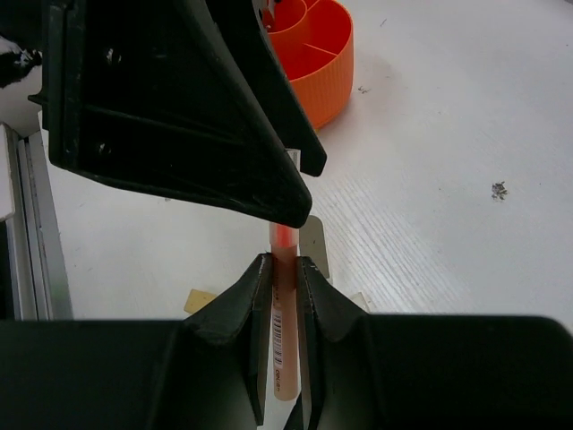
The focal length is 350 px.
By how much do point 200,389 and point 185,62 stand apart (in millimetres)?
92

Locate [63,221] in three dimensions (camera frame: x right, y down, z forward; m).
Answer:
(-0.271, 0.010, 0.431)

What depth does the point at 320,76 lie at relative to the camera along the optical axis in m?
0.34

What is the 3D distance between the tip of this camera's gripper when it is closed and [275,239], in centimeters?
1.3

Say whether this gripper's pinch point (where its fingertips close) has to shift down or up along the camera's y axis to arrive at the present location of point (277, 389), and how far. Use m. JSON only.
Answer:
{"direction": "down", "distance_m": 0.062}

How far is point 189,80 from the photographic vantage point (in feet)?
0.35

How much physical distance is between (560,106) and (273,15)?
320 mm

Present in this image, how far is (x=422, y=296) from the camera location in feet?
1.01

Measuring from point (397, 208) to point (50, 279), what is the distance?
388mm

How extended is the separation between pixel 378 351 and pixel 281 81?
0.504 ft

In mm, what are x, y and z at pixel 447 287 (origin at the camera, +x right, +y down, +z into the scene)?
(144, 65, 309)

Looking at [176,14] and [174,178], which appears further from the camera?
[174,178]

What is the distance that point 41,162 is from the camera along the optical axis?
1.630 ft

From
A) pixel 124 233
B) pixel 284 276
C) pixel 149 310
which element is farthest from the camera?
pixel 124 233

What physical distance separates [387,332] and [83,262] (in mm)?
435

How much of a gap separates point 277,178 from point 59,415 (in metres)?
0.10

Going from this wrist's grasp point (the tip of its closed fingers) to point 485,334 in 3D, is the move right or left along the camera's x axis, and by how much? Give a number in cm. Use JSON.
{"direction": "right", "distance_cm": 1.9}

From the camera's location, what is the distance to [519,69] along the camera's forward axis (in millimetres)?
406

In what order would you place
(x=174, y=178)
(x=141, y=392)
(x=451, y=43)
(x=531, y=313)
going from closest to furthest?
(x=141, y=392)
(x=174, y=178)
(x=531, y=313)
(x=451, y=43)

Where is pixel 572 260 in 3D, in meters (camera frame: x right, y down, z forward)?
(0.248, 0.040, 0.299)

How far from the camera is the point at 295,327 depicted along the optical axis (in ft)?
0.51

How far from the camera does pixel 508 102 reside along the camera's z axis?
38.8cm

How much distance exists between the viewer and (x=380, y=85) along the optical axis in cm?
43.6

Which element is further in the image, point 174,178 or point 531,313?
point 531,313

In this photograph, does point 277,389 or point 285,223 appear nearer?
point 285,223

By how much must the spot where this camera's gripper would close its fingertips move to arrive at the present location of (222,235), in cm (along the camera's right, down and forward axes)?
(-6.5, 0.2, 22.8)

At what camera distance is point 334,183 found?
0.38m
